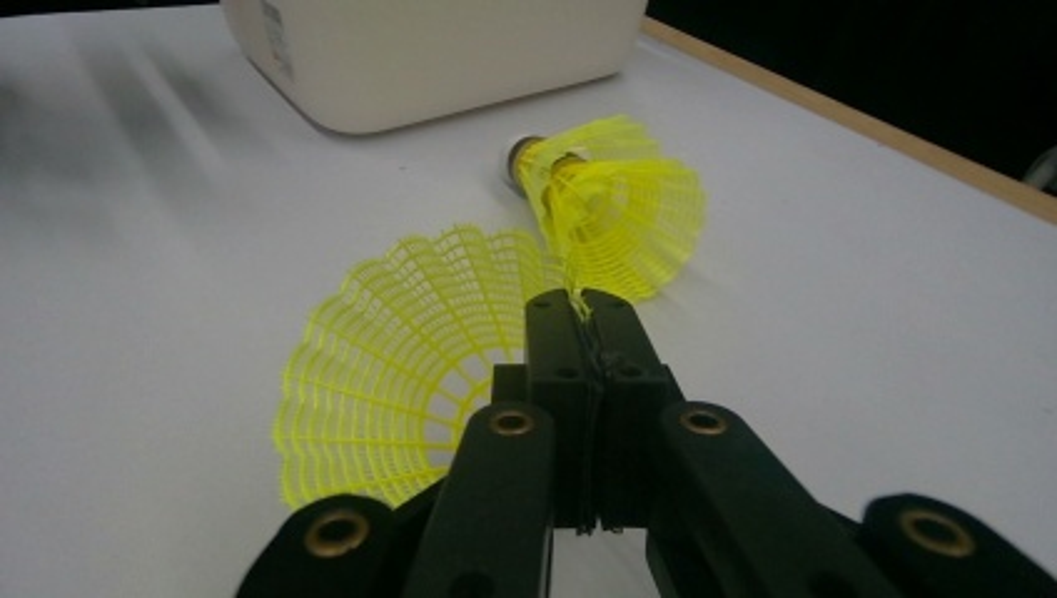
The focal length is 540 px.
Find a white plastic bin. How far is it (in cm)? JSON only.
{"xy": [437, 51], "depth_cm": 28.4}
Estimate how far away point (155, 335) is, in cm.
19.0
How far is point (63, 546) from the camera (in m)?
0.14
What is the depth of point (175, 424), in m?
0.17
